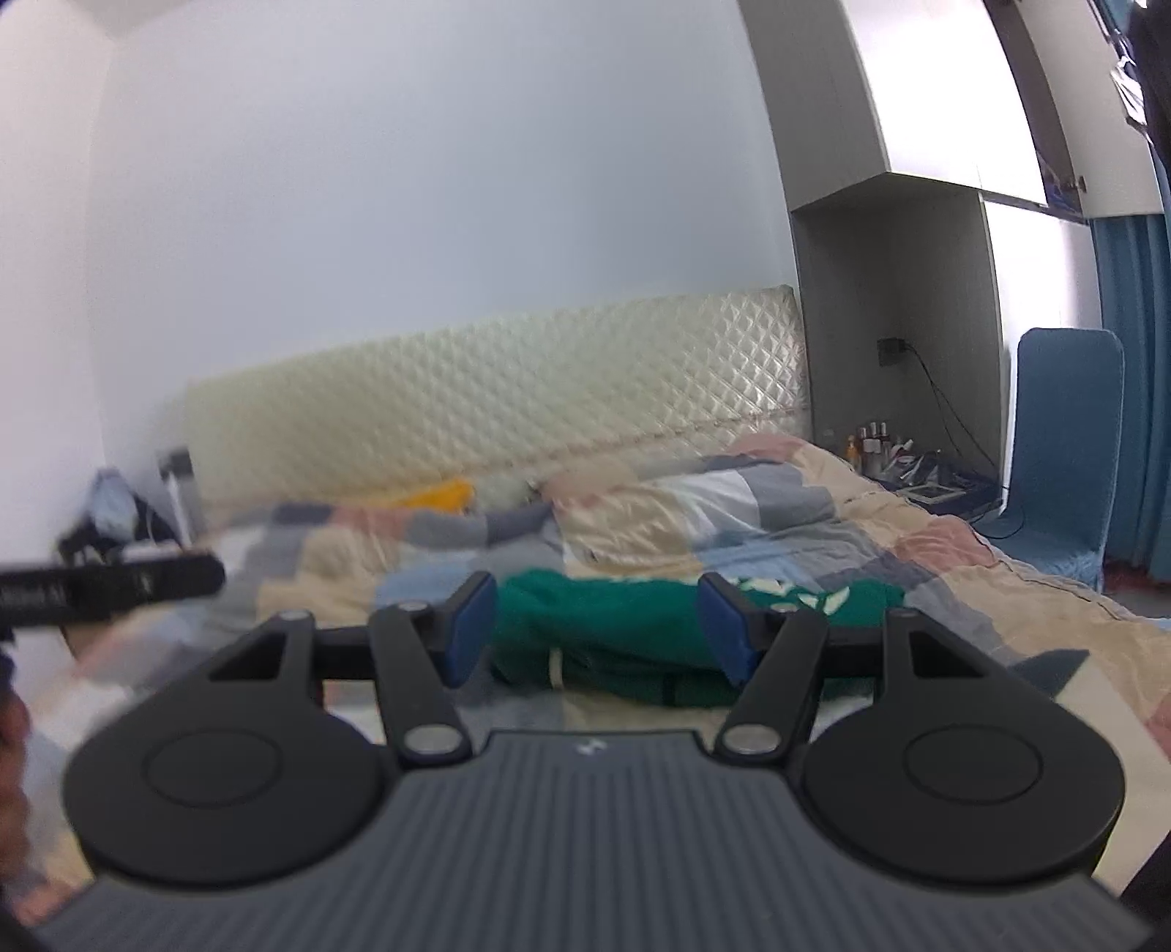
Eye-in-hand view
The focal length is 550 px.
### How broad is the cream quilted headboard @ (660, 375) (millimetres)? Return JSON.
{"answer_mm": 395}

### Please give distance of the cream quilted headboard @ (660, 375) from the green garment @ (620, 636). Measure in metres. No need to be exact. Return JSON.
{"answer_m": 1.01}

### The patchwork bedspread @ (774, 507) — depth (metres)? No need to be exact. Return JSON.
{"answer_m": 1.01}

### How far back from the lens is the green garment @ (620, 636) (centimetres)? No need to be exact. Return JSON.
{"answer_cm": 53}

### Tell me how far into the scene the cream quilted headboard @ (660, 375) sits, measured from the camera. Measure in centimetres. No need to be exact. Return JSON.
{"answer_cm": 145}

